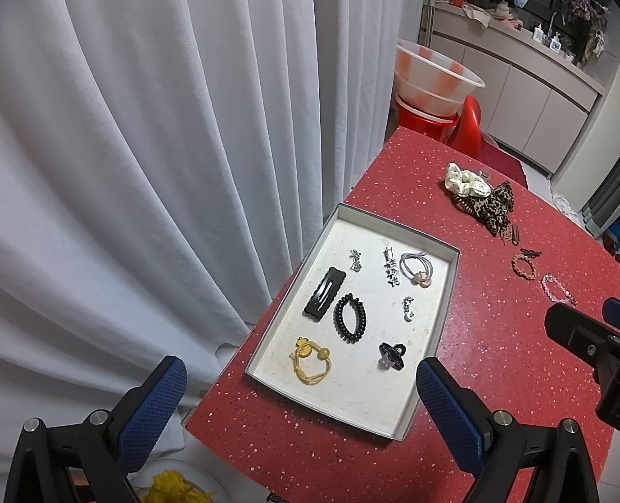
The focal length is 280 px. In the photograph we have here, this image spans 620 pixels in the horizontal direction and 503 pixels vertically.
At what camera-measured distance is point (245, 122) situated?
1.291ft

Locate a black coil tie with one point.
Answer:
[350, 318]

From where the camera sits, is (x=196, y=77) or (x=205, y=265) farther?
(x=205, y=265)

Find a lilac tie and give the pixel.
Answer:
[414, 268]

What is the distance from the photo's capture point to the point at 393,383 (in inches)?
12.45

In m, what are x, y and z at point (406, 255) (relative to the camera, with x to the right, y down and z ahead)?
(0.148, 0.004, 0.410)

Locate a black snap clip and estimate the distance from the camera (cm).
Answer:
[324,293], 38.1 cm

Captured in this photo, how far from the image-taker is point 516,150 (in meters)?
1.41

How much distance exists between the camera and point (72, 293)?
240 mm

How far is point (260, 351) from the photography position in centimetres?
32.8

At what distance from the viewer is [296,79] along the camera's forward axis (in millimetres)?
461

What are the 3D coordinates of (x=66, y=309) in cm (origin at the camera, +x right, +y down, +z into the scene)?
(-28.9, 6.0, 23.1)

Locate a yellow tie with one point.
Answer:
(311, 360)

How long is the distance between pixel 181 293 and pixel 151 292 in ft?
0.21

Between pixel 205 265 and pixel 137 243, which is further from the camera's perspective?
pixel 205 265

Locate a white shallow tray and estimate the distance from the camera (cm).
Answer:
[433,344], 32.7 cm

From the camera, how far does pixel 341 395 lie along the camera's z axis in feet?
1.02

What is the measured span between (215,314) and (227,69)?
1.746ft

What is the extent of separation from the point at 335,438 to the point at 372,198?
1.284 ft

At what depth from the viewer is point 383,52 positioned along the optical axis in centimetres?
75.2

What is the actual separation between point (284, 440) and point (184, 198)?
1.242 ft

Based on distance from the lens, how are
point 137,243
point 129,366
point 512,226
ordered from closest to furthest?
point 137,243 < point 129,366 < point 512,226
